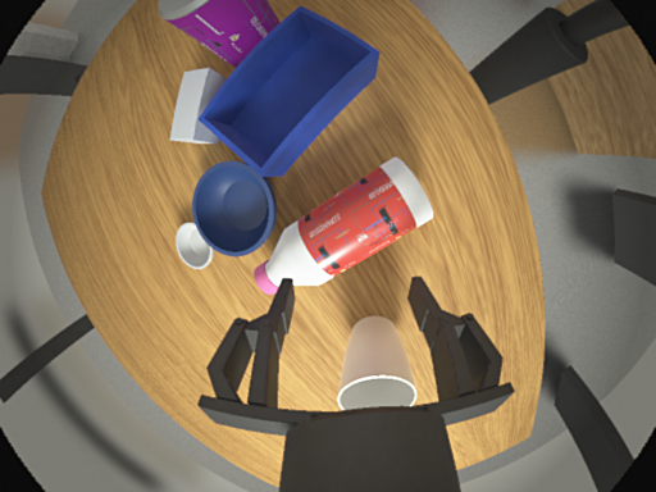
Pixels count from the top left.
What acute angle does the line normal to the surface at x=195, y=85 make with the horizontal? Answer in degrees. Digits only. 89
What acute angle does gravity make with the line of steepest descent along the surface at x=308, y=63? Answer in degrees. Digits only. 90
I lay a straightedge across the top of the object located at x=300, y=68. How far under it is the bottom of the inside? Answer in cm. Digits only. 4.7
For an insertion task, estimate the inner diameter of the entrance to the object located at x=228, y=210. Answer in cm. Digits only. 7.9
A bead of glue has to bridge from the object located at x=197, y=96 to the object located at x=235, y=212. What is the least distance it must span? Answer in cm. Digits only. 2.9
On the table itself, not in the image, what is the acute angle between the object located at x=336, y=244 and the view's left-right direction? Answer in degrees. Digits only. 34
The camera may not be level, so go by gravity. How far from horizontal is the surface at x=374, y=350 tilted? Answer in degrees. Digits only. 88
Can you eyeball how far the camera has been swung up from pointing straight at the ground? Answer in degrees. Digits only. 18
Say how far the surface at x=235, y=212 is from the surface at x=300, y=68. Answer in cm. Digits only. 15.8
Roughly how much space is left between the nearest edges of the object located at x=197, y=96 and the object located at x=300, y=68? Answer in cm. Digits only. 0.7
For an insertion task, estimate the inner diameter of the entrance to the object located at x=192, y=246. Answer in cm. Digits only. 4.9
